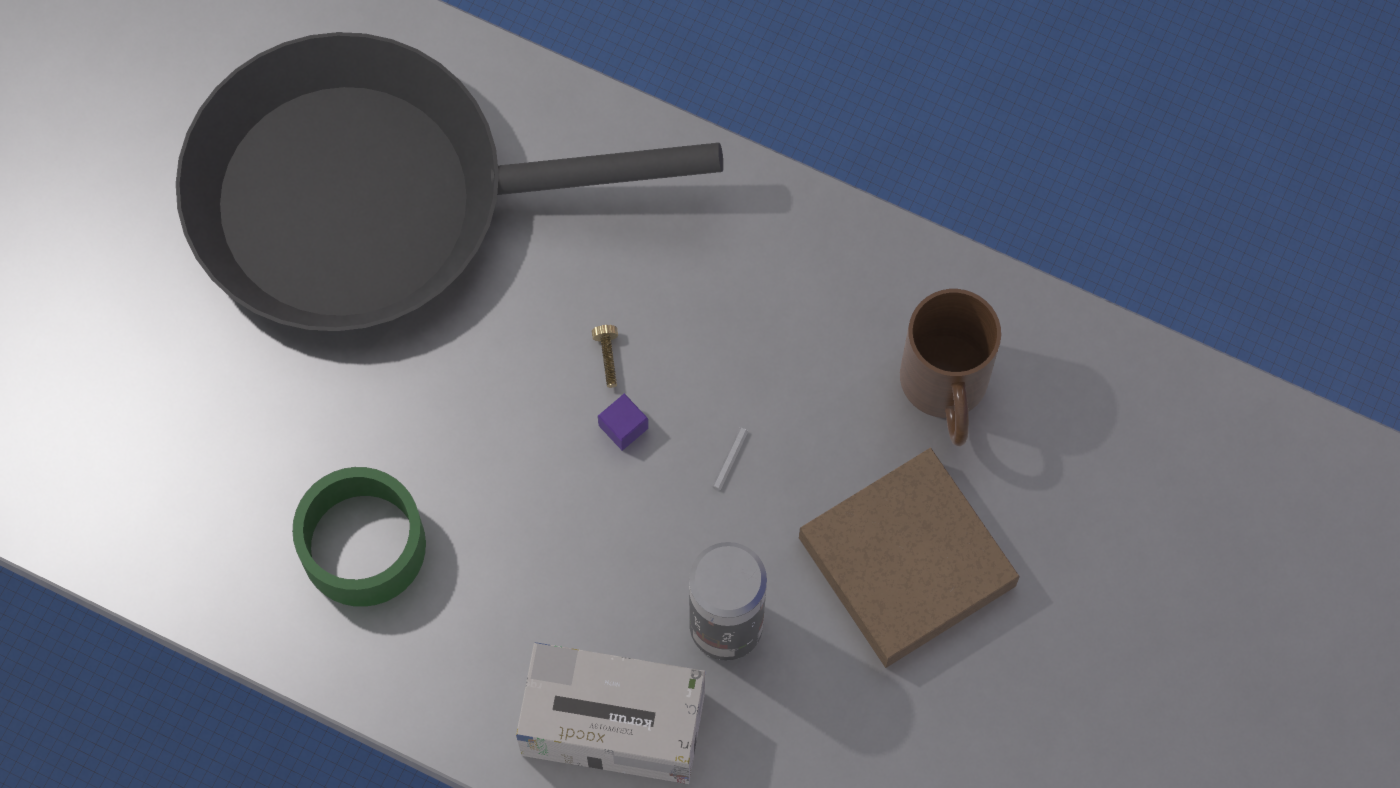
Input: From the camera, how far is the mug @ (950,356) in centimeters?
Output: ~224 centimeters
Input: Would the box @ (908,557) make it through a 20 centimeters-wide passage?
Output: yes
Input: How far into the scene is the box @ (908,557), counting from the camera in centimeters?
Output: ~216 centimeters
